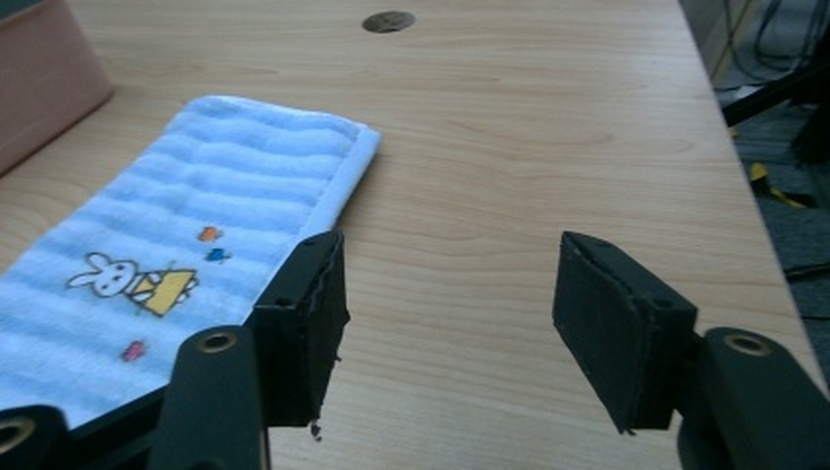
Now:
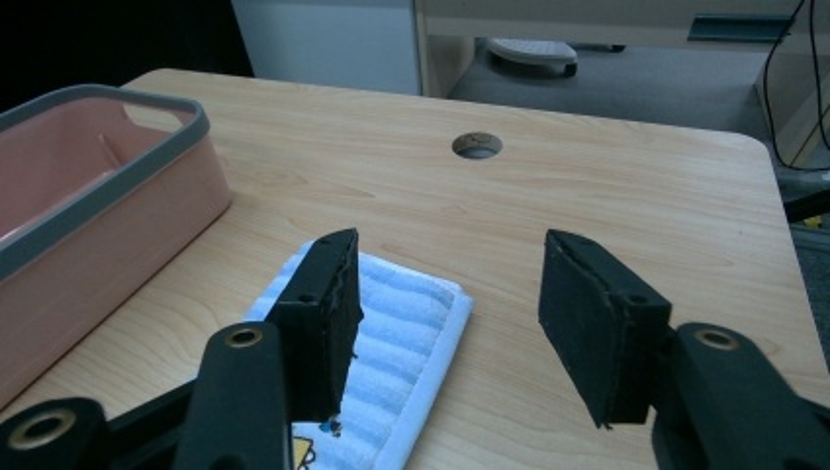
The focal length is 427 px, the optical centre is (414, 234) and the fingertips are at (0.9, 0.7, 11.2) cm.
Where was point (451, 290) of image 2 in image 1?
[355, 125]
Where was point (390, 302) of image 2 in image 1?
[289, 144]
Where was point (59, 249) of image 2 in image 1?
out of view
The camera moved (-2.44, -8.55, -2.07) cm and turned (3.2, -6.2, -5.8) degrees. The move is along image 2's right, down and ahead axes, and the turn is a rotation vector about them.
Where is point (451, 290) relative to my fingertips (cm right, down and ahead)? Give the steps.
In image 1: (355, 125)
Lens distortion: small
Corrected for the turn = (355, 125) rotated by (-3.2, 6.2, 5.8) degrees = (412, 148)
Disparity in y = 148 - 290 = -142 px
Pixels from centre = 148 - 234 = -86 px
Depth = (focal length · move down - pixels from centre · move ahead) / disparity = (427 · (-8.55) - (-86) · (-2.07)) / (-142) = (-3650.85 - 178.02) / (-142) = -3828.87 / (-142) = 27.0 cm
Right of the camera = (x - centre x) · depth / focal length = (451 - 414) · 27.0 / 427 = 2.3 cm
Down from the camera = (y - centre y) · depth / focal length = (290 - 234) · 27.0 / 427 = 3.5 cm
Offset = (right, down, depth) - fingertips = (2.3, 3.5, 27.0) - (0.9, 0.7, 11.2) = (1.4, 2.8, 15.8) cm
Between the fingers? no
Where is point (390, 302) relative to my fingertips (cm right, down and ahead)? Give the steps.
In image 1: (289, 144)
Lens distortion: small
Corrected for the turn = (289, 144) rotated by (-3.2, 6.2, 5.8) degrees = (347, 161)
Disparity in y = 161 - 302 = -141 px
Pixels from centre = 161 - 234 = -73 px
Depth = (focal length · move down - pixels from centre · move ahead) / disparity = (427 · (-8.55) - (-73) · (-2.07)) / (-141) = (-3650.85 - 151.11) / (-141) = -3801.96 / (-141) = 27.0 cm
Right of the camera = (x - centre x) · depth / focal length = (390 - 414) · 27.0 / 427 = -1.5 cm
Down from the camera = (y - centre y) · depth / focal length = (302 - 234) · 27.0 / 427 = 4.3 cm
Offset = (right, down, depth) - fingertips = (-1.5, 4.3, 27.0) - (0.9, 0.7, 11.2) = (-2.4, 3.6, 15.8) cm
Between the fingers? no
